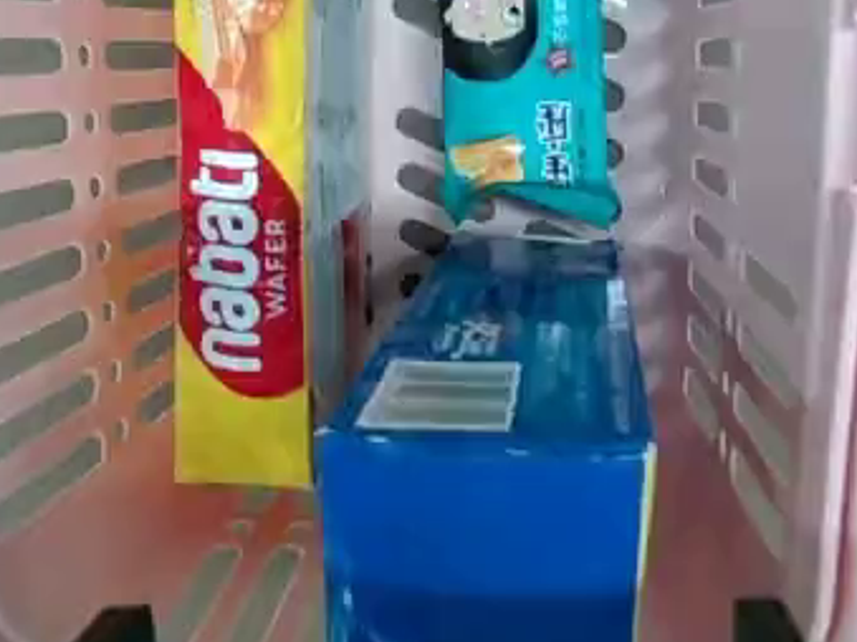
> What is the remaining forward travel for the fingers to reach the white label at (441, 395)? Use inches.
roughly 0.8 inches
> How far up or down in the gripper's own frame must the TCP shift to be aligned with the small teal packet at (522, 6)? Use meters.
up by 0.112 meters
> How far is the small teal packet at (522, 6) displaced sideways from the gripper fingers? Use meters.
right by 0.012 meters
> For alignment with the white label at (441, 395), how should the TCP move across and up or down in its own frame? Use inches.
left by 0.1 inches, then up by 1.2 inches
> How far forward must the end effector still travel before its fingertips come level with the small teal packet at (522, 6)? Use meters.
roughly 0.129 meters
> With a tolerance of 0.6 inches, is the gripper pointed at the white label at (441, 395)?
nope
